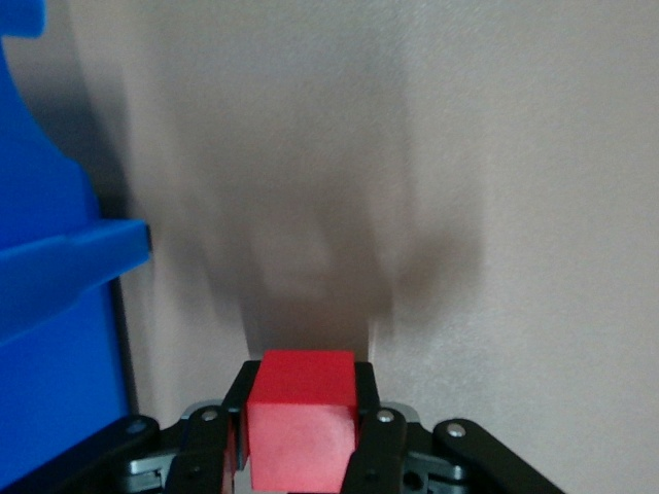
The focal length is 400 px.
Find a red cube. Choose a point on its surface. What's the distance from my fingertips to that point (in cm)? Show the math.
Where the fingertips would meet: pixel (307, 402), depth ≈ 16.4 cm
Red cube: pixel (303, 398), depth ≈ 12.4 cm
Forward = object depth − fingertip depth = 12.4 − 16.4 = -4.0 cm
Right of the fingertips ≈ 0.1 cm
Down from the fingertips ≈ -1.6 cm
Distance = √(forward² + right² + down²) = √((-4.0)² + 0.1² + (-1.6)²) = 4.3 cm
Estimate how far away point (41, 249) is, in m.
0.10
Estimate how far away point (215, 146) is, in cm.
15.2
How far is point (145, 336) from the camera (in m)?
0.18
